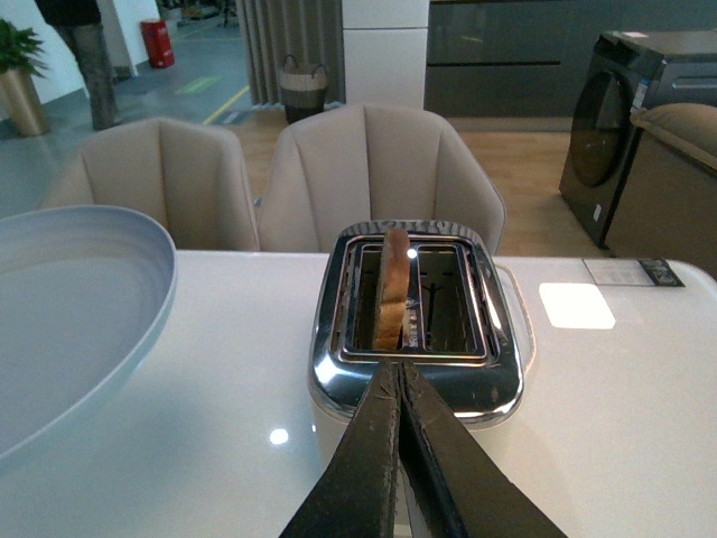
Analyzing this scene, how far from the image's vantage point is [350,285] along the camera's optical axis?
1.275 ft

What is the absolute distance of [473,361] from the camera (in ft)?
1.012

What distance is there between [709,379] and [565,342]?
166 millimetres

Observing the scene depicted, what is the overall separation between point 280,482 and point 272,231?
1.620ft

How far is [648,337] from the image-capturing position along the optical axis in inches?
23.60

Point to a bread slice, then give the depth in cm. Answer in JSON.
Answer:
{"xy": [393, 287], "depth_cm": 33.7}

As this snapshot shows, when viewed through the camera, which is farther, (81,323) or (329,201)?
(329,201)

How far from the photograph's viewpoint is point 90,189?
897 millimetres

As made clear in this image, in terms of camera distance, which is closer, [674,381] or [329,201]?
[674,381]

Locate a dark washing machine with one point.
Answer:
(627, 124)

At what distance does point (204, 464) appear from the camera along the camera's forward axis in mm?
456

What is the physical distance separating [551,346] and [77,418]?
0.550m

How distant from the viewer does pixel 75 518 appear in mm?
413

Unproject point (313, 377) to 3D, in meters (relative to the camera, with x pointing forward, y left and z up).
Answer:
(0.305, 0.031, -0.070)

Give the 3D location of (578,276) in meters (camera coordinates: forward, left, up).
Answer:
(0.714, -0.354, -0.004)

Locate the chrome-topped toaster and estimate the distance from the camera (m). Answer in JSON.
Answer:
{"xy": [417, 325], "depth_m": 0.341}

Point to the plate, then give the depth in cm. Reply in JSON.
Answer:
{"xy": [67, 314], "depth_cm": 26.4}

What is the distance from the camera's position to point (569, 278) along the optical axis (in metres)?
0.709

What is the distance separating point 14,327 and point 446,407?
0.279 metres

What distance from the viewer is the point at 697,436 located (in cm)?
47.4
